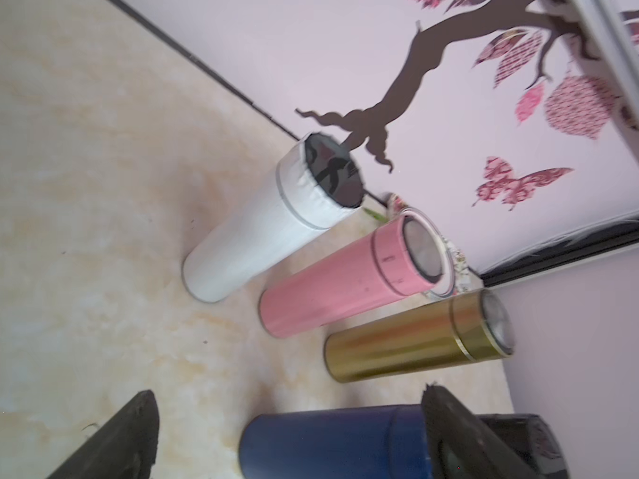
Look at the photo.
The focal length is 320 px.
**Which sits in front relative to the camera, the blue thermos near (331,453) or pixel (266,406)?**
blue thermos near (331,453)

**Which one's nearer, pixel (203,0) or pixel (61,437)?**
pixel (61,437)

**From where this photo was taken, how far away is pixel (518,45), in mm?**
512

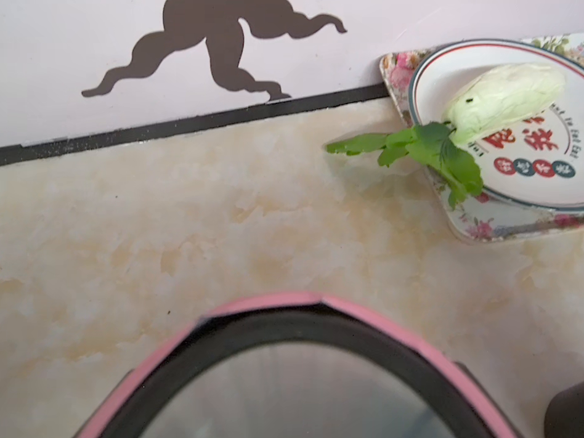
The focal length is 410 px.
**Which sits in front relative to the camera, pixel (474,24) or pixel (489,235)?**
pixel (489,235)

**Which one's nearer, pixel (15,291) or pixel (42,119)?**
pixel (15,291)

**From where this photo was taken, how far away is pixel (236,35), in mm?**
361

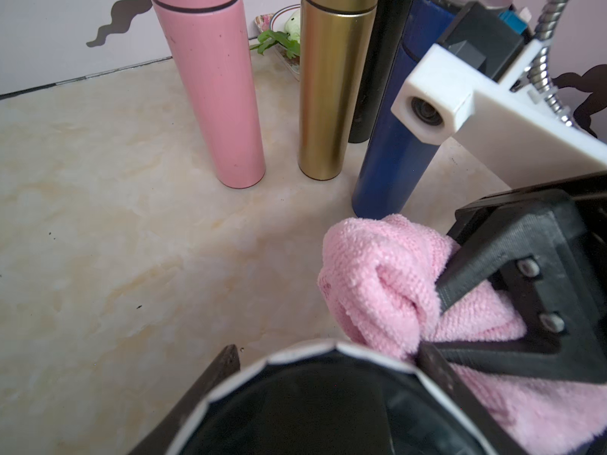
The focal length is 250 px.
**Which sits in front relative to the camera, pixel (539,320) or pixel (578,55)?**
pixel (539,320)

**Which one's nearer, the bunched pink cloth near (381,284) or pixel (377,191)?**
bunched pink cloth near (381,284)

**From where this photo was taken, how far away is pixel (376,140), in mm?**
232

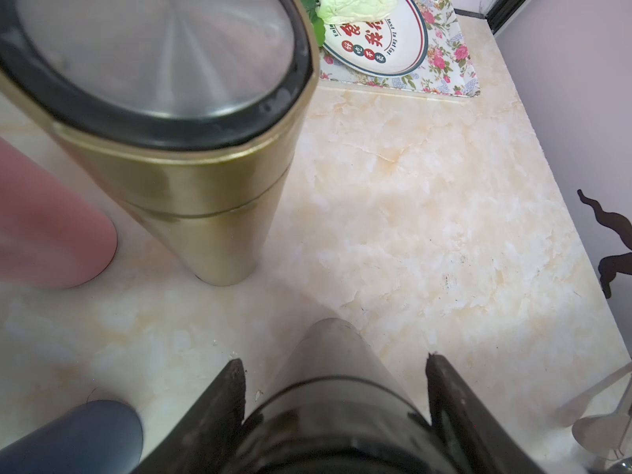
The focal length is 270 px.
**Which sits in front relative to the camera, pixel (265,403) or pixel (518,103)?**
pixel (265,403)

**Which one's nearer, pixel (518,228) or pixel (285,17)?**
pixel (285,17)

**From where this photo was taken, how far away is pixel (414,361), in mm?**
287

